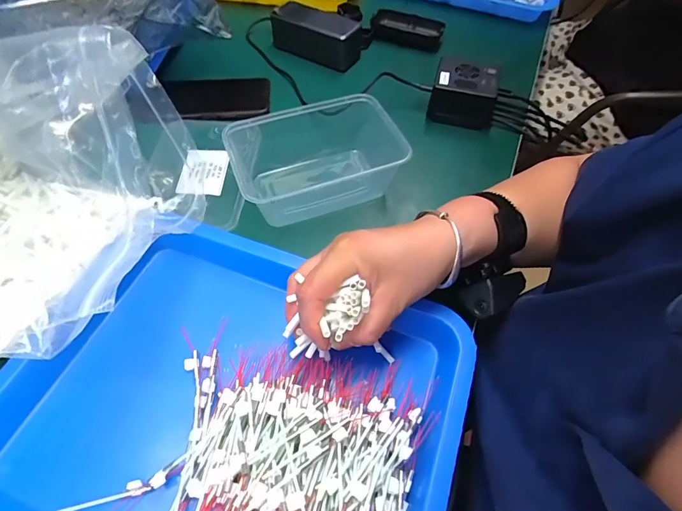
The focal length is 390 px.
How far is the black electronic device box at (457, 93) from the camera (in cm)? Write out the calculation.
Endpoints: (472, 61), (457, 126)
Real size ≈ 8.6 cm
Size in the image = √((472 - 457)² + (126 - 61)²) = 67 px
Depth = focal length × real size / size in the image = 390 × 8.6 / 67 = 50.1 cm
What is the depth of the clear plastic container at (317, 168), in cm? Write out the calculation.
Endpoints: (236, 181), (402, 132)
Real size ≈ 18.9 cm
Size in the image = √((402 - 236)² + (181 - 132)²) = 173 px
Depth = focal length × real size / size in the image = 390 × 18.9 / 173 = 42.6 cm
